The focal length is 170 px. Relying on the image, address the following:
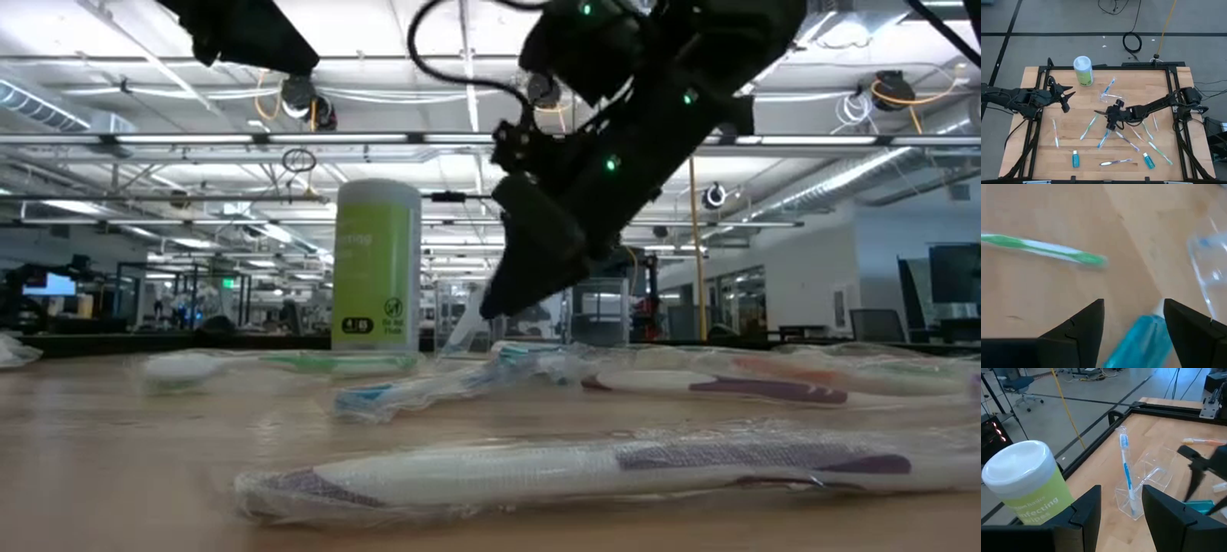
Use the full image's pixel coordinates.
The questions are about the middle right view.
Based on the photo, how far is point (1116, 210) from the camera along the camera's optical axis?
20.2cm

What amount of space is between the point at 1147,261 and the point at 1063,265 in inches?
3.39

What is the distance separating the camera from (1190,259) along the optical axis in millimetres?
174

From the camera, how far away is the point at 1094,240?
0.597 feet

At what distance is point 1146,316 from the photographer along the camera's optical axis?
14.6 centimetres

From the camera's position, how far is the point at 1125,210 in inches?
7.96

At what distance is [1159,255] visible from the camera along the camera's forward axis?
176 millimetres

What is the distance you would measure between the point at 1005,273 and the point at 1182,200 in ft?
0.742

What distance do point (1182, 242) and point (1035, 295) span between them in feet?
0.540

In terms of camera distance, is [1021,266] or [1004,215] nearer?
[1021,266]

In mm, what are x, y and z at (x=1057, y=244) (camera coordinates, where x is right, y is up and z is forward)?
(-49, 33, 179)

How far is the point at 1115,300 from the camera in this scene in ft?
0.505

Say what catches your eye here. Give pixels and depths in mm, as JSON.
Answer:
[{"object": "small blue white-capped tube", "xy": [1140, 334], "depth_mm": 135}]

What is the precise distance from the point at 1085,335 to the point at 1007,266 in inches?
5.37

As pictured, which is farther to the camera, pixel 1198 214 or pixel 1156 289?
pixel 1198 214

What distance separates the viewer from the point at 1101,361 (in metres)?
0.133

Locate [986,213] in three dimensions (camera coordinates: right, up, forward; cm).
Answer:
(-13.0, 7.0, 19.5)

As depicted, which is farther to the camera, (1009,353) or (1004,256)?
(1004,256)
